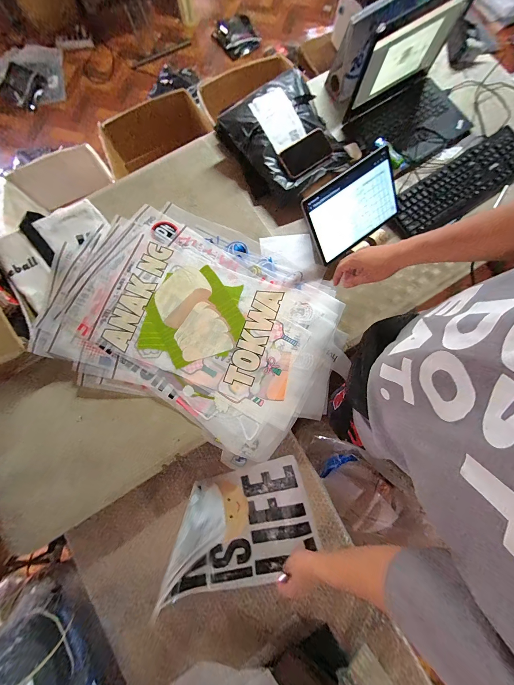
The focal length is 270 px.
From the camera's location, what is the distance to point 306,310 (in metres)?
0.670

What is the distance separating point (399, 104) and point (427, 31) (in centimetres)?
14.4

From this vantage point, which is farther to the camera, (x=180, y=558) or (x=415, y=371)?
(x=180, y=558)

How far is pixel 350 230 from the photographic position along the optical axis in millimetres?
741

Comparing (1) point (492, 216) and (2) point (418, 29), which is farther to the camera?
(2) point (418, 29)

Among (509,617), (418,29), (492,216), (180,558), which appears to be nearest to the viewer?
(509,617)

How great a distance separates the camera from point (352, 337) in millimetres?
676

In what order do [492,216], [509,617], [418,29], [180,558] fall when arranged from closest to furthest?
[509,617], [492,216], [180,558], [418,29]

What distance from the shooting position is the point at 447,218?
732 millimetres

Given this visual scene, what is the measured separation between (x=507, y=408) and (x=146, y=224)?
802 millimetres

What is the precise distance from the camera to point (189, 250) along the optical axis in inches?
28.36

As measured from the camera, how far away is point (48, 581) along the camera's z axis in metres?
0.735

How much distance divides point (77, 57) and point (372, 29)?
2.239 m

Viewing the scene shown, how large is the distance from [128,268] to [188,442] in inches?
18.16

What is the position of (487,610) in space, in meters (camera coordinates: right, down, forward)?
(0.190, 0.222, 0.220)

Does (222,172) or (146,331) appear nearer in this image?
(146,331)

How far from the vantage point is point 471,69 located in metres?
0.835

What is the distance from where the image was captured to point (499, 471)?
0.743 ft

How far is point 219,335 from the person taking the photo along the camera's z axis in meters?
0.667

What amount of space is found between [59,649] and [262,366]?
876 millimetres

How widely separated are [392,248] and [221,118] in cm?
58.7

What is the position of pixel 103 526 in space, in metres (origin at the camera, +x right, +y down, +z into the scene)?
(-0.404, 0.483, 0.699)

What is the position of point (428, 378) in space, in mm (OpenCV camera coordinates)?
(218, 46, 338)
